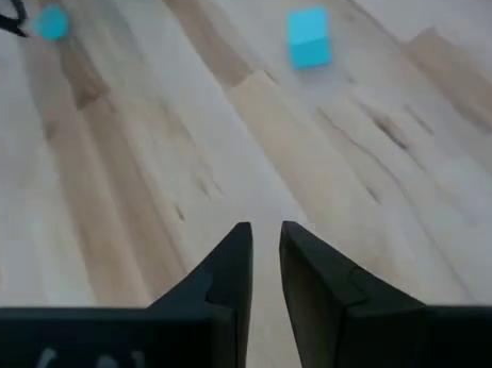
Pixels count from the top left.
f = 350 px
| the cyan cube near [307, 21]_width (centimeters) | 3 |
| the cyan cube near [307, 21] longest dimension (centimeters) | 4 |
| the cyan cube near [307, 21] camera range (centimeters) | 26 |
